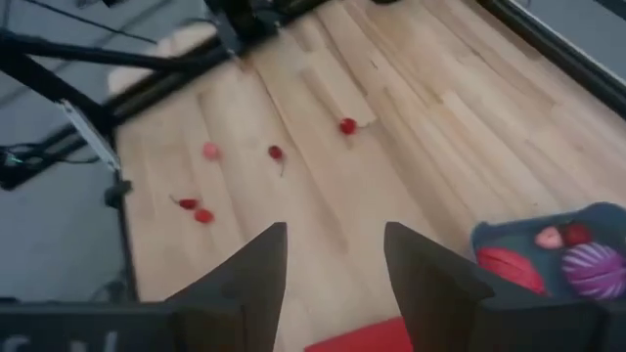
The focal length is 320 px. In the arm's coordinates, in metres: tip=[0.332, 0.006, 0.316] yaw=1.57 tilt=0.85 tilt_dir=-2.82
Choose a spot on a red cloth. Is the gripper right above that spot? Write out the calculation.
Red cloth: pixel (383, 336)
Spot straight below the gripper: (410, 300)
Error right in the picture ≈ -0.034 m
Error up in the picture ≈ -0.040 m
Picture right, in the arm's axes = (cos(yaw), sin(yaw)) = (cos(1.57), sin(1.57)) = (0.001, 1.000)
Picture up, in the arm's axes = (-sin(yaw), cos(yaw)) = (-1.000, 0.001)
Move = error right · picture right + error up · picture up = -0.034 · (0.001, 1.000) + (-0.040) · (-1.000, 0.001) = (0.040, -0.034) m
Target = tip + move = (0.332, 0.006) + (0.040, -0.034) = (0.372, -0.028) m
Distance to move = √(0.040² + (-0.034)²) = 0.052 m
Lined up (within 0.02 m)? 0.052 ≥ 0.02, so no
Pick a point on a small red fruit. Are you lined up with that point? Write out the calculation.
Small red fruit: pixel (348, 126)
Spot straight below the gripper: (410, 300)
Error right in the picture ≈ -0.062 m
Error up in the picture ≈ 0.262 m
Picture right, in the arm's axes = (cos(yaw), sin(yaw)) = (cos(1.57), sin(1.57)) = (0.001, 1.000)
Picture up, in the arm's axes = (-sin(yaw), cos(yaw)) = (-1.000, 0.001)
Move = error right · picture right + error up · picture up = -0.062 · (0.001, 1.000) + 0.262 · (-1.000, 0.001) = (-0.262, -0.062) m
Target = tip + move = (0.332, 0.006) + (-0.262, -0.062) = (0.070, -0.056) m
Distance to move = √((-0.262)² + (-0.062)²) = 0.269 m
Lined up (within 0.02 m)? 0.269 ≥ 0.02, so no
